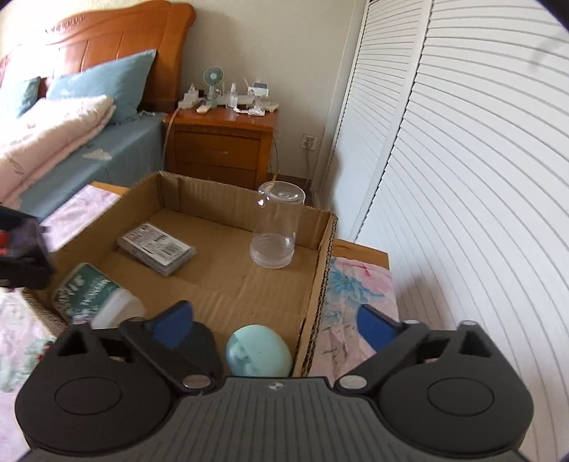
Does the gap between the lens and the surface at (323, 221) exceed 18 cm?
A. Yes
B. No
A
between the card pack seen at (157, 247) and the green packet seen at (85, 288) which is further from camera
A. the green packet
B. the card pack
B
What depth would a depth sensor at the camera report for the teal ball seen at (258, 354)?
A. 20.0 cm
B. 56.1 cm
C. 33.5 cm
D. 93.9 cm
A
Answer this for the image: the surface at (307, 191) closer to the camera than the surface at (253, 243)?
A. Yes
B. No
B
